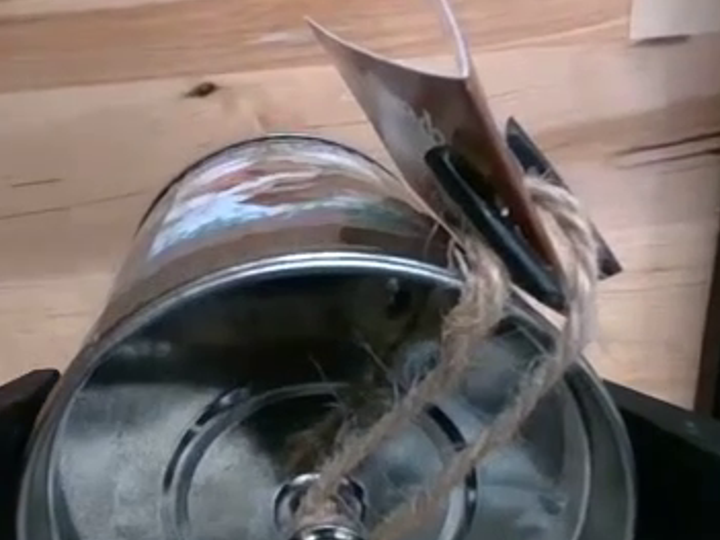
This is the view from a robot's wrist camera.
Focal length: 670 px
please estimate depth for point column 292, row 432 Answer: 8.3 cm
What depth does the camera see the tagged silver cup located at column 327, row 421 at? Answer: 8.4 cm
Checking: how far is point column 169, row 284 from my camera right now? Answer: 7.6 cm
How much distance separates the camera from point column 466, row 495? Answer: 8.8 cm
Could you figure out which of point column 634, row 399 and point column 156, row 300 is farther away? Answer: Point column 634, row 399
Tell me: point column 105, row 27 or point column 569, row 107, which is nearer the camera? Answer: Point column 105, row 27
